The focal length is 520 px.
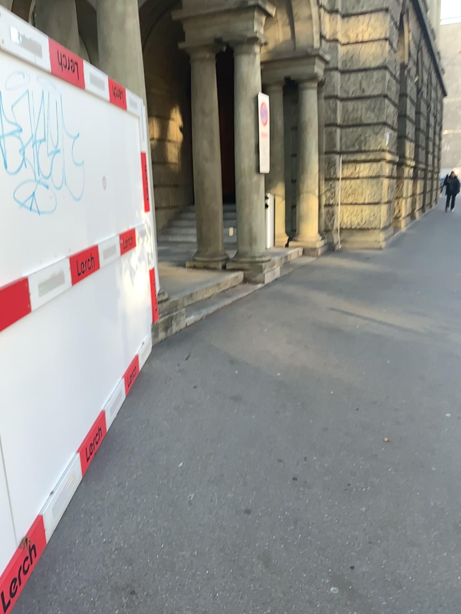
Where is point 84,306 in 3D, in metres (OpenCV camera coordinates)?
(-0.81, 0.00, 2.89)

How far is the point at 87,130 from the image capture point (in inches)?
115

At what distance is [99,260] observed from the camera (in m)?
3.21

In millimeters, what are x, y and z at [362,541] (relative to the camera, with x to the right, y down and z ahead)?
(555, 994, 2223)

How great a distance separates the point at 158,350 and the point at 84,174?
2171mm

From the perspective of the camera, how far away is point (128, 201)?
406 centimetres

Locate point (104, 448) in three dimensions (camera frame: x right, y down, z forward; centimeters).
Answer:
(-73, 82, 304)

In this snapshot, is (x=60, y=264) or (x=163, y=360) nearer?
(x=60, y=264)

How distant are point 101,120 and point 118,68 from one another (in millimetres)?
1552

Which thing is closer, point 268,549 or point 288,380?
point 268,549

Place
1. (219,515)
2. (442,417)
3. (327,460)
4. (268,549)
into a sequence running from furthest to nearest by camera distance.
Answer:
(442,417), (327,460), (219,515), (268,549)

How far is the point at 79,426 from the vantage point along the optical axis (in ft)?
9.00

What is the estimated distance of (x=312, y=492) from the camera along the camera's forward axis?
2.57 meters

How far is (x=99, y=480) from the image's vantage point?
2.71 meters

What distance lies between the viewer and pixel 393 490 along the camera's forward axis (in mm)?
2584

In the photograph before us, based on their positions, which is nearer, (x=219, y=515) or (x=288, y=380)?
(x=219, y=515)

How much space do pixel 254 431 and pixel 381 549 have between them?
3.80 feet

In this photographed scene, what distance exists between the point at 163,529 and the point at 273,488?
60cm

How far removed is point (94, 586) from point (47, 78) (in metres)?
2.15

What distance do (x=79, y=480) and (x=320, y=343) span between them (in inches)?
105

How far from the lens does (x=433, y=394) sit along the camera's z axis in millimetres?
3662

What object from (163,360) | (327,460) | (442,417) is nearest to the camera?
(327,460)

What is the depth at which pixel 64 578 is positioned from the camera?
206 centimetres
